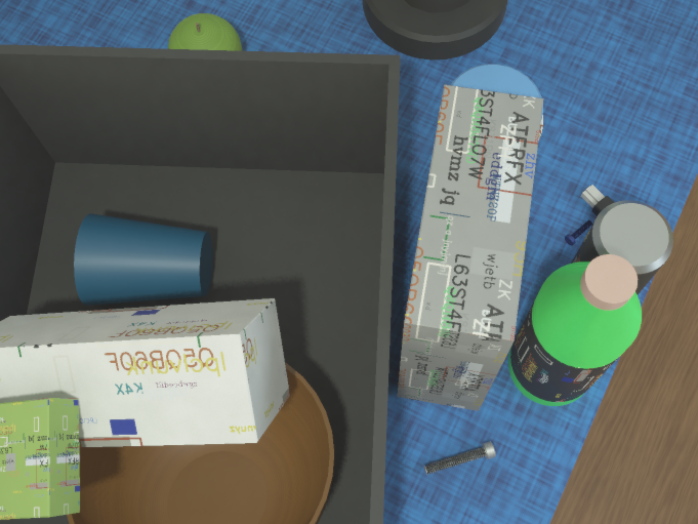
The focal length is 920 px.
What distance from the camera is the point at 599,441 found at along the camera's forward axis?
5.173 feet

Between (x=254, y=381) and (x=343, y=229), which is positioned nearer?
(x=254, y=381)

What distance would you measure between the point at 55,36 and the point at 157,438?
17.62 inches

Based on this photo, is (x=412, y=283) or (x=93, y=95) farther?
(x=93, y=95)

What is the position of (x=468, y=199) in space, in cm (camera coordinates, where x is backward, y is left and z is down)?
(-54.9, -7.2, -3.8)

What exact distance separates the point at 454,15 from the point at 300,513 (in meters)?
0.434

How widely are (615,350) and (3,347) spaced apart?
378mm

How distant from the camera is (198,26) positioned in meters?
0.754

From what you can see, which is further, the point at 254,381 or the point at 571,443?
the point at 571,443

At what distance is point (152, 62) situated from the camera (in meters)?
0.628

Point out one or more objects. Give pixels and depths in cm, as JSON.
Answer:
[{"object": "bottle", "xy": [575, 329], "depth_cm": 56.1}, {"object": "cup", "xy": [139, 260], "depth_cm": 68.2}, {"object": "box", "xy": [6, 460], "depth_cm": 53.7}]

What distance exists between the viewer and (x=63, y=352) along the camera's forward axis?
1.815ft

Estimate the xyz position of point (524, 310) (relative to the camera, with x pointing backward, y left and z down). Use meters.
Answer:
(-0.730, -0.139, 0.038)

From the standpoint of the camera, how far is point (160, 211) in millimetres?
766

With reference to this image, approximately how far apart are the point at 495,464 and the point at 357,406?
112 millimetres

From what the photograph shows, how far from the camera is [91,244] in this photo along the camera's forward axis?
0.681m

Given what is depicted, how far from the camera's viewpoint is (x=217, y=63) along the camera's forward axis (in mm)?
625

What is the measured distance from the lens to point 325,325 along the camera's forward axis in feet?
2.385
